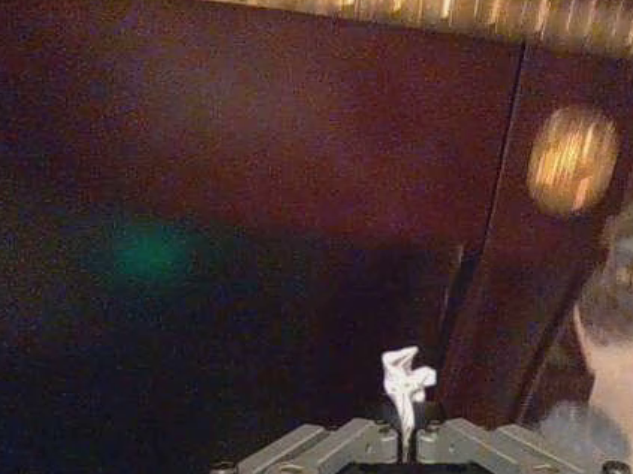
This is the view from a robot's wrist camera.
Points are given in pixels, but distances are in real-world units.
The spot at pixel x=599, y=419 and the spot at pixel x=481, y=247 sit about 1.20 meters from each other.
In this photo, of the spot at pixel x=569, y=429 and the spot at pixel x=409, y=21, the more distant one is the spot at pixel x=569, y=429.
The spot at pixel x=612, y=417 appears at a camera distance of 1.30 meters.
